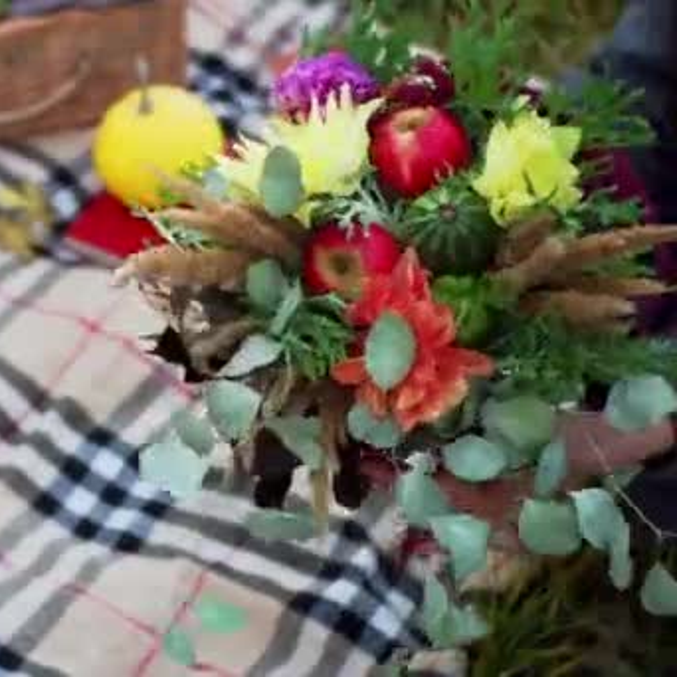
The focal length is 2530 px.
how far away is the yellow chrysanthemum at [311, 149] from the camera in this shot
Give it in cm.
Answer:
171.5 cm.
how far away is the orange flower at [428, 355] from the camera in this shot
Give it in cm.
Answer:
166.5 cm.
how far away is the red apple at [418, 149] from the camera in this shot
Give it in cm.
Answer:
172.8 cm.
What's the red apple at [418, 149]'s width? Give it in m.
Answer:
0.066 m.
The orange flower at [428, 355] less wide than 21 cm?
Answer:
Yes.
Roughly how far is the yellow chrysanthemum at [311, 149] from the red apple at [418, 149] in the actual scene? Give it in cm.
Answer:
7.5 cm.
